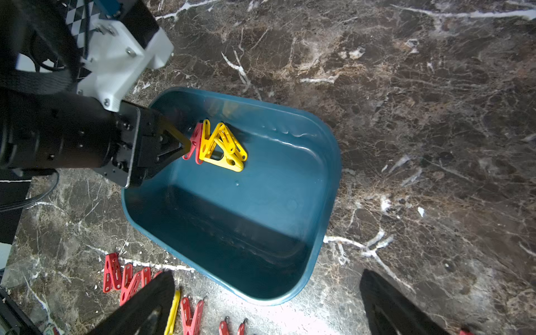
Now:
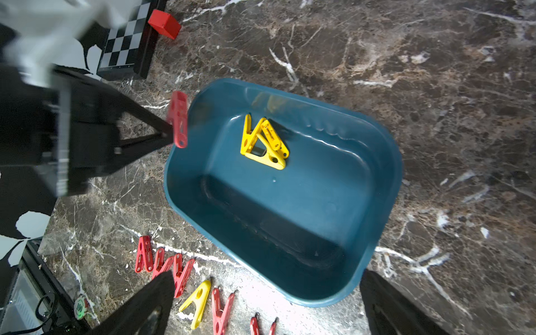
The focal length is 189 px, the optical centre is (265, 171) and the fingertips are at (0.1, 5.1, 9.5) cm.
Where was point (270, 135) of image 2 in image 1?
[226, 139]
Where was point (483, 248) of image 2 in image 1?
[421, 226]
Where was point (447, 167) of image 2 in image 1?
[386, 154]
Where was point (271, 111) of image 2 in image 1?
[226, 115]
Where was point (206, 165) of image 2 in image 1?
[170, 176]
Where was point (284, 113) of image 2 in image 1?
[238, 116]
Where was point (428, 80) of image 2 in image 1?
[365, 74]
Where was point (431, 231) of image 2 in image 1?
[376, 216]
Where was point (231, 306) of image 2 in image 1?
[201, 314]
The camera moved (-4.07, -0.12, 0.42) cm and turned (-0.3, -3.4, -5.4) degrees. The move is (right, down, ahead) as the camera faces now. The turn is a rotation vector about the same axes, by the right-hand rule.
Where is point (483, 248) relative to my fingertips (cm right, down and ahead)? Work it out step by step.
In image 1: (421, 226)
Lens distortion: small
Without the rotation = (421, 226) rotated by (0.3, 3.4, 5.4) degrees = (434, 243)
Shift in x = 434 - 483 = -49 px
Pixels from centre = 434 - 265 = 169 px
Depth = (focal length · move right - pixels from centre · move ahead) / shift = (189 · (-4.07) - 169 · 0.42) / (-49) = (-769.23 - 70.98) / (-49) = -840.21 / (-49) = 17.1 cm
Right of the camera ≈ 20.0 cm
Down from the camera ≈ 6.5 cm
Offset = (right, down, depth) - fingertips = (20.0, 6.5, 17.1) - (0.1, 5.1, 9.5) = (19.9, 1.4, 7.6) cm
Would the fingertips close on that exact spot? no
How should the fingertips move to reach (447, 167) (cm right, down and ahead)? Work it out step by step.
In image 1: (386, 154)
Lens distortion: small
Without the rotation = (386, 154) rotated by (0.3, 3.4, 5.4) degrees = (404, 165)
Shift in x = 404 - 447 = -43 px
Pixels from centre = 404 - 265 = 139 px
Depth = (focal length · move right - pixels from centre · move ahead) / shift = (189 · (-4.07) - 139 · 0.42) / (-43) = (-769.23 - 58.38) / (-43) = -827.61 / (-43) = 19.2 cm
Right of the camera = (x - centre x) · depth / focal length = (447 - 265) · 19.2 / 189 = 18.5 cm
Down from the camera = (y - centre y) · depth / focal length = (167 - 171) · 19.2 / 189 = -0.4 cm
Offset = (right, down, depth) - fingertips = (18.5, -0.4, 19.2) - (0.1, 5.1, 9.5) = (18.4, -5.5, 9.7) cm
Would the fingertips close on that exact spot? no
